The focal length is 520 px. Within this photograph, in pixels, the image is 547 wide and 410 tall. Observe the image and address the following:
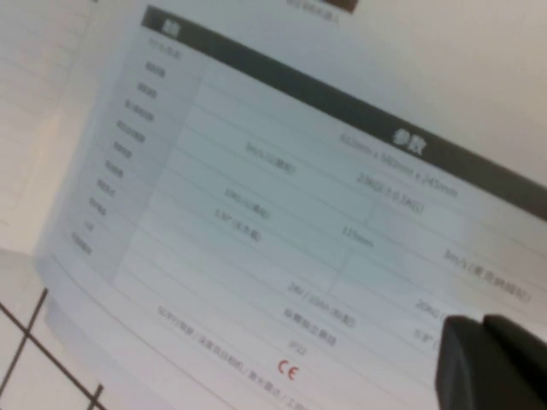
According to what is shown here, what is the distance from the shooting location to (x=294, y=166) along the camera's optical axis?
16.2 centimetres

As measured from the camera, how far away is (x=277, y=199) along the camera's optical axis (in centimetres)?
16.4

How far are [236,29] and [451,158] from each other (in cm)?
8.1

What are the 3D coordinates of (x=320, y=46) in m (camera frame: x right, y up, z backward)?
(0.015, 0.052, -0.159)

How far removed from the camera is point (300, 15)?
0.162 meters

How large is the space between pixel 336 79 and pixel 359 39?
1.3 cm

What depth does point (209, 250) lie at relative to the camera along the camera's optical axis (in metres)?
0.173

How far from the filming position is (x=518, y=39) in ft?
0.463

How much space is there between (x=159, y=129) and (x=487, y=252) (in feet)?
0.378

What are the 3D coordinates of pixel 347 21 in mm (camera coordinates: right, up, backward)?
(23, 58, -156)

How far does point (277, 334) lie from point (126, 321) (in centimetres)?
5.8

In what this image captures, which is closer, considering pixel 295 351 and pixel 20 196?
pixel 295 351

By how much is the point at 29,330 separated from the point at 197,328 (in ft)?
0.339

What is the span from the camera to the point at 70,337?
0.207m

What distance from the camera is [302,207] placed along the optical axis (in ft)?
0.529

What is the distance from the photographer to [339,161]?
15.7cm

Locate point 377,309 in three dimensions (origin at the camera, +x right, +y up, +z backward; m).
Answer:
(0.031, -0.028, -0.154)

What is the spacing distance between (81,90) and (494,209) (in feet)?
0.518

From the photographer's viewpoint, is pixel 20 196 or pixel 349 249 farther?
pixel 20 196

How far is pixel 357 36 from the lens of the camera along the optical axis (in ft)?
0.509
